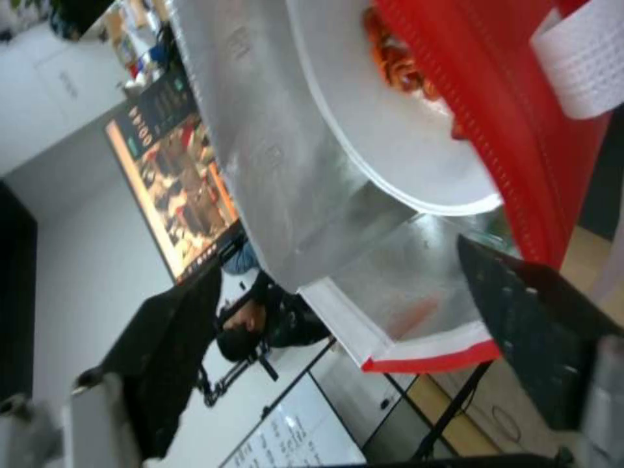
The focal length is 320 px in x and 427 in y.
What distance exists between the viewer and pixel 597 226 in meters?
0.40

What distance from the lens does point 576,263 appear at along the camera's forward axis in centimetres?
42.8

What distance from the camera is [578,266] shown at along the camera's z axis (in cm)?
42.6
